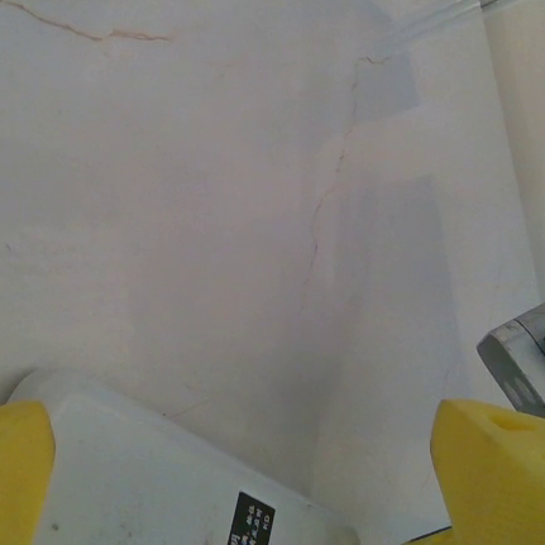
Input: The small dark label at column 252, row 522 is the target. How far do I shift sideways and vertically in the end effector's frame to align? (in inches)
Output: right: 0.2 in, then down: 2.2 in
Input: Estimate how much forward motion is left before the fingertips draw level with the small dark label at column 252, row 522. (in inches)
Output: 0.8 in
